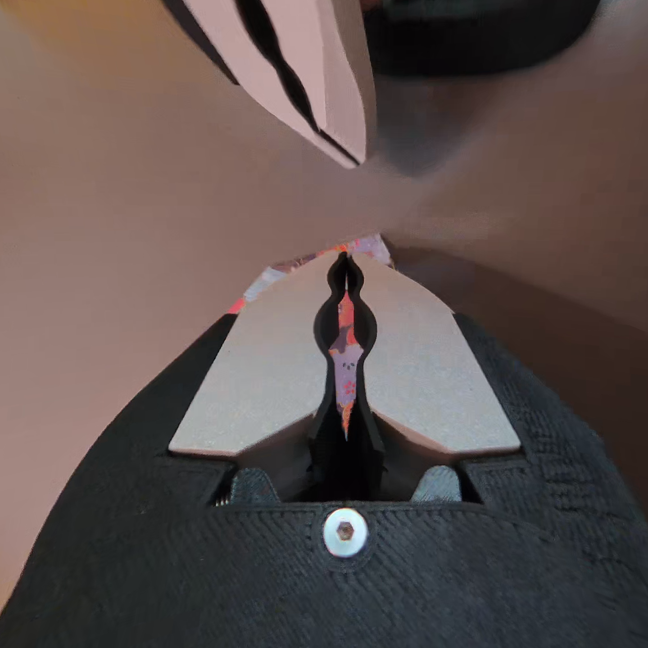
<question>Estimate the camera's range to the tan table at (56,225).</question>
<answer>I'd say 22.8cm.</answer>
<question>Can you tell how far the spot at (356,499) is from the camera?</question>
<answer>It's 14.9cm away.</answer>
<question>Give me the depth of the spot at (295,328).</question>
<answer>It's about 9.2cm away.</answer>
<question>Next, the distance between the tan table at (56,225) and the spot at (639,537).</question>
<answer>~28.7cm</answer>
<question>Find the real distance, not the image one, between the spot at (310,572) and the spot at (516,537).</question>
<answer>Estimated: 2.8cm.</answer>
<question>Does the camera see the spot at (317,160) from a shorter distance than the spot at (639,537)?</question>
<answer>no</answer>
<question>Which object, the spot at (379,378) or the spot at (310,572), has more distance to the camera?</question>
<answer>I think the spot at (379,378).</answer>
